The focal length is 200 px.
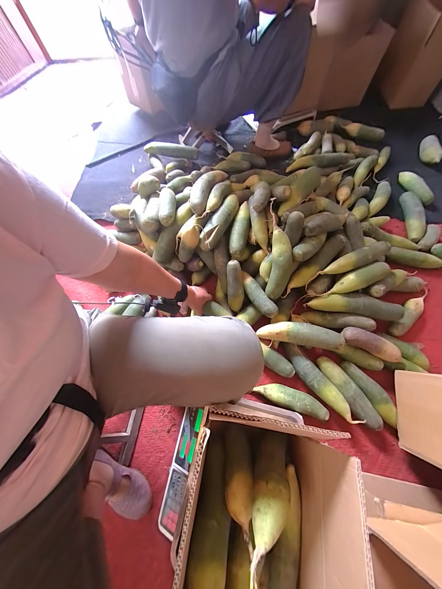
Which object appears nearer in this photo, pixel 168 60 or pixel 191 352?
pixel 191 352

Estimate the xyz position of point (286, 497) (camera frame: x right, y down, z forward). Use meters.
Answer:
(0.104, 0.323, 0.322)

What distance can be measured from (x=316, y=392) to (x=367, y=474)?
236mm

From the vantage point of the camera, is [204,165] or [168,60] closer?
[168,60]

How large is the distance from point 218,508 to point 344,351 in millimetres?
519

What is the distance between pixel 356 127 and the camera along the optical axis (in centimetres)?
104.5

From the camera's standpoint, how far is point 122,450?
1.882 feet

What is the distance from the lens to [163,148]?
983 millimetres

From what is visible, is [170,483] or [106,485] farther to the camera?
[170,483]

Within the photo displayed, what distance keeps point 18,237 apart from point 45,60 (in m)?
2.17

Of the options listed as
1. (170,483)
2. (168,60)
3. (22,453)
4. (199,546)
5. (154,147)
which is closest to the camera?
(22,453)

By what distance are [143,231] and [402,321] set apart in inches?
37.34

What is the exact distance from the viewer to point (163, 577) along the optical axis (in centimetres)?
49.5

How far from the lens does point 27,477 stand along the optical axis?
0.24m

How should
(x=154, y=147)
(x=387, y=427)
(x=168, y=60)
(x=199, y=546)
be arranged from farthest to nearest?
1. (x=154, y=147)
2. (x=168, y=60)
3. (x=387, y=427)
4. (x=199, y=546)

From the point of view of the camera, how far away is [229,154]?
100.8cm

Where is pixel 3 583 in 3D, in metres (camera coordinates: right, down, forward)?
(-0.263, 0.349, 0.244)

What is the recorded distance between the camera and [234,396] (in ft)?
0.96

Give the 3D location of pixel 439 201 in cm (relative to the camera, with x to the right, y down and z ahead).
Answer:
(103.0, -44.1, 95.4)

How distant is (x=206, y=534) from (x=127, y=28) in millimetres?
1665

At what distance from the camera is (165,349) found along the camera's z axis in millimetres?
291

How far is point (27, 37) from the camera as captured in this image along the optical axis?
1252 mm

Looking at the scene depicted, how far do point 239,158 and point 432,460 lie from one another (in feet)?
4.13
